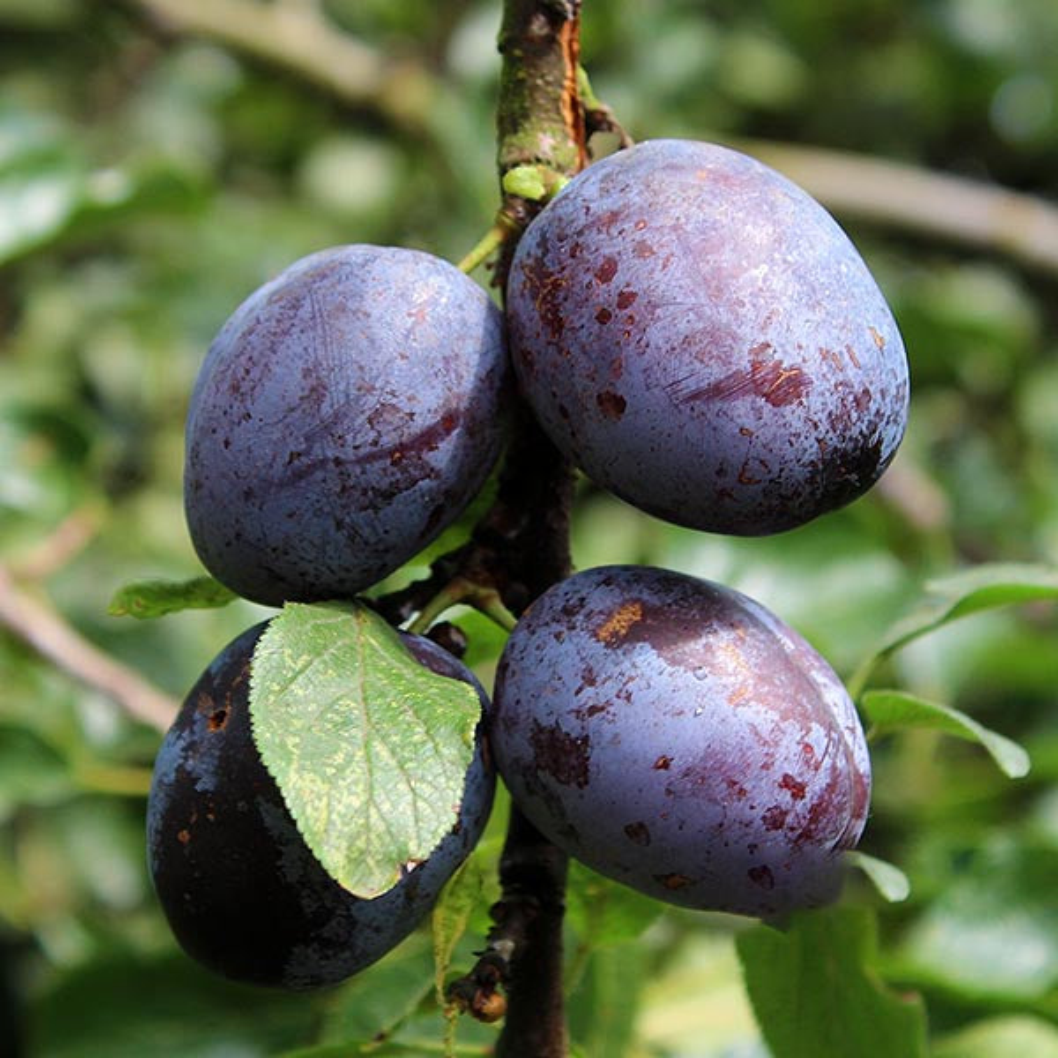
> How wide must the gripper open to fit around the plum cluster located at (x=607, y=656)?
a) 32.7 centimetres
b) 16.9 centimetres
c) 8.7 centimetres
c
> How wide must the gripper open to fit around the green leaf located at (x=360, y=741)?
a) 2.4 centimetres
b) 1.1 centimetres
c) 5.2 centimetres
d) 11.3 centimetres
a
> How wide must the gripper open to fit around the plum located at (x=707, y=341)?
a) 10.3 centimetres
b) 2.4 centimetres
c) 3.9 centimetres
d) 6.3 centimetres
c
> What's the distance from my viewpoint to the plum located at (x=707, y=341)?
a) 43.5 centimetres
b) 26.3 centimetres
b
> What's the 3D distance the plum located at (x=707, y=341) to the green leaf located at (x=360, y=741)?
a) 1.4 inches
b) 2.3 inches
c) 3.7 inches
b
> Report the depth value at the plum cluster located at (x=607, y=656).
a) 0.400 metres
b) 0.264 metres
b
